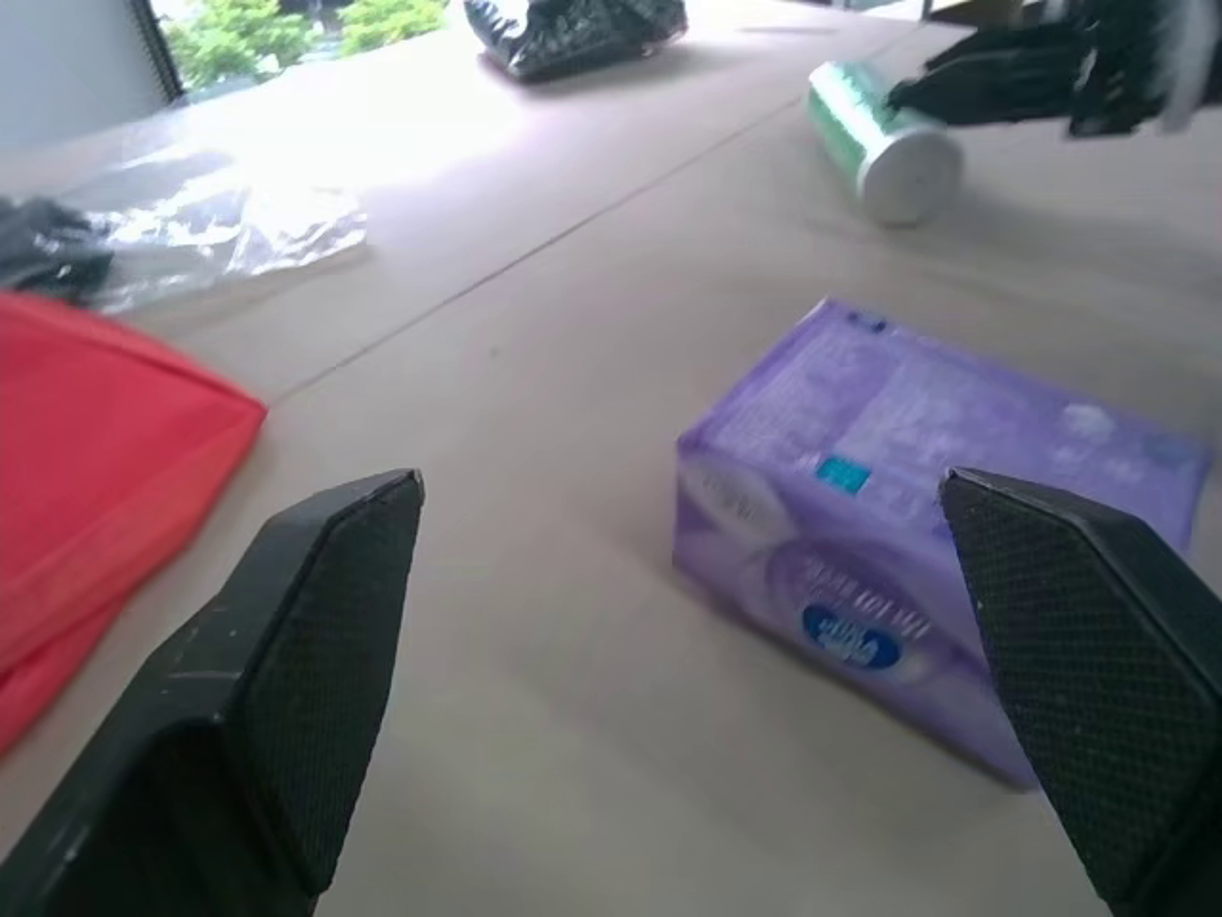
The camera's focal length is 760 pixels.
Width across the cylinder located at [877, 144], please. Report lengths in metres. -> I'd estimate 0.049 meters.
How far are the pouch located at [96, 474] and the cylinder located at [877, 144] from each other (metres)? -> About 0.383 meters, straight-line.
Range to the pouch located at [96, 474] (metres)? -> Around 0.244 meters.
